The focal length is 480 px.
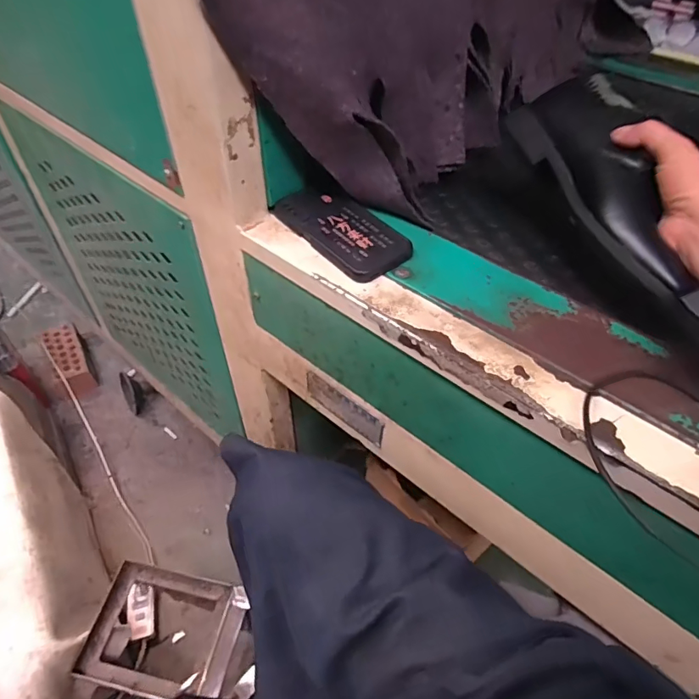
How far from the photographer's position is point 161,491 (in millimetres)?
1319

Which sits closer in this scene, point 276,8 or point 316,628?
point 276,8

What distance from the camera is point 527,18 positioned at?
740 millimetres

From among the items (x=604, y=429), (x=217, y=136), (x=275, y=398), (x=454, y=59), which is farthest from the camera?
(x=275, y=398)

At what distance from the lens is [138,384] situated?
1.423 metres

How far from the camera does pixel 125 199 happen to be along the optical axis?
72.0cm

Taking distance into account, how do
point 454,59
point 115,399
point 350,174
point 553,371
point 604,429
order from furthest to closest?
point 115,399, point 454,59, point 350,174, point 553,371, point 604,429

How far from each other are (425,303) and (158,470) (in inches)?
44.72

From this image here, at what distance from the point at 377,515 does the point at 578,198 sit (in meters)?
0.377

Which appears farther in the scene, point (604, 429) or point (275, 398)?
point (275, 398)

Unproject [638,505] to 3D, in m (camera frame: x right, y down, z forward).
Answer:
(0.229, 0.123, 0.382)

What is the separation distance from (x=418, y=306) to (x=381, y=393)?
120 millimetres

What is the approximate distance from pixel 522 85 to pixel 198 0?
61.3 centimetres

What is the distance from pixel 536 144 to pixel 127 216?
23.66 inches

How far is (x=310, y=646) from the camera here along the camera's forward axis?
0.484 meters

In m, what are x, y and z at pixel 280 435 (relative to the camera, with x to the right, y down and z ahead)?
(-0.133, 0.165, 0.927)

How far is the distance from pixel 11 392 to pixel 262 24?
1098 millimetres

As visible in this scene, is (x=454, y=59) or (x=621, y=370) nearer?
(x=621, y=370)

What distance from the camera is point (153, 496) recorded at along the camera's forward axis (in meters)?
1.305

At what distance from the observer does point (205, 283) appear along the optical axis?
70.8cm

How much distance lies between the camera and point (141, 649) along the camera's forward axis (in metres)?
1.031

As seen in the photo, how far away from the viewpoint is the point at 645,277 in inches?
16.33

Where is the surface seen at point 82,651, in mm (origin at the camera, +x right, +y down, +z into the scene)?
(-446, 505, 806)
